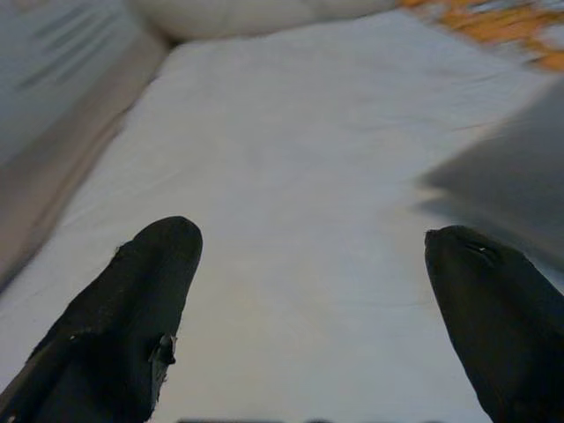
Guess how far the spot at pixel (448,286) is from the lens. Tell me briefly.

It's about 8.8 cm away.

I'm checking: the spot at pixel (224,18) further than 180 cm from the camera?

no

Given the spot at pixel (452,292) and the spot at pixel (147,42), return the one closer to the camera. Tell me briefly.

That's the spot at pixel (452,292).

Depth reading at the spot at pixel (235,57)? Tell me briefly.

It's roughly 85.0 cm from the lens.

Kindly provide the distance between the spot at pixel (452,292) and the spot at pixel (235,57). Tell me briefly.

roughly 86.9 cm

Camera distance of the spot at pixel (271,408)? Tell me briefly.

The spot at pixel (271,408) sits about 24.5 cm away.

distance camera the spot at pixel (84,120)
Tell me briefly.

The camera is 57.1 cm from the spot at pixel (84,120).

